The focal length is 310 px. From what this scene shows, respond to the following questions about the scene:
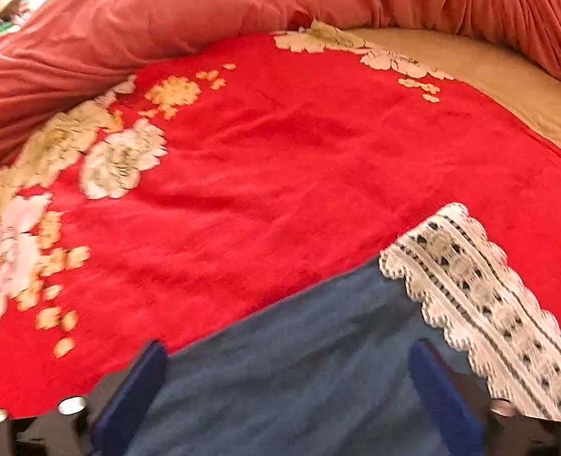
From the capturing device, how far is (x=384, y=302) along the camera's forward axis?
0.509 feet

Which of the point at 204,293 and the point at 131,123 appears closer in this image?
the point at 204,293

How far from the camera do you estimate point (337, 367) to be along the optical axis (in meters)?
0.139

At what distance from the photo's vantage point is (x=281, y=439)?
12.0 cm

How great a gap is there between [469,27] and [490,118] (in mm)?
375

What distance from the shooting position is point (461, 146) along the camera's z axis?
23.5 cm

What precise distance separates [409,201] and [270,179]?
0.354ft

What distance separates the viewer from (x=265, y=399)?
0.133 m

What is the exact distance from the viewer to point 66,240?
0.228 meters

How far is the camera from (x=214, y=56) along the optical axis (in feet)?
1.300

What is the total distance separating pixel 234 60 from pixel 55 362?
1.329 ft

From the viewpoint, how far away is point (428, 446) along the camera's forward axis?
0.106 metres

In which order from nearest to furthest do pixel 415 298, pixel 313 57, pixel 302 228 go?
1. pixel 415 298
2. pixel 302 228
3. pixel 313 57

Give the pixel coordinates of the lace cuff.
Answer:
[497,306]

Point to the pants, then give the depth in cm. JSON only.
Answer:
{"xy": [287, 417], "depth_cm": 12.6}

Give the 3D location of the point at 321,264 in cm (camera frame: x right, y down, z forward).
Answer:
(2.5, 2.3, 18.8)

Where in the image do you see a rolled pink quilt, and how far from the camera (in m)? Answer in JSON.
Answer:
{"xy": [237, 1], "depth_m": 0.385}

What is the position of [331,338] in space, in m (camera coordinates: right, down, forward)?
(0.026, 0.056, 0.148)

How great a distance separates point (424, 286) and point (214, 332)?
0.391 feet

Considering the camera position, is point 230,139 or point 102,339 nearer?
point 102,339
